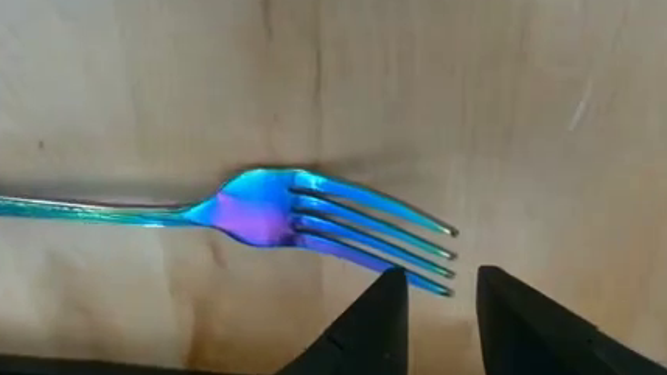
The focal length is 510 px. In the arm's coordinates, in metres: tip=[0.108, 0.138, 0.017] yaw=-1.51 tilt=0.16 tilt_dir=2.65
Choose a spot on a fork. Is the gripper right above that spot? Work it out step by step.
Fork: at (282, 215)
Going straight down, the gripper lands at: (453, 230)
Gap right in the image ≈ -0.045 m
Gap up in the image ≈ 0.004 m
Image right, in the arm's axes = (cos(yaw), sin(yaw)) = (cos(-1.51), sin(-1.51)) = (0.061, -0.998)
Image up, in the arm's axes = (-sin(yaw), cos(yaw)) = (0.998, 0.061)
Move = gap right · image right + gap up · image up = -0.045 · (0.061, -0.998) + 0.004 · (0.998, 0.061) = (0.001, 0.045) m
New position = tip + move = (0.108, 0.138) + (0.001, 0.045) = (0.109, 0.183) m
Distance to move = √(0.001² + 0.045²) = 0.045 m
Lined up (within 0.02 m)? 0.045 ≥ 0.02, so no
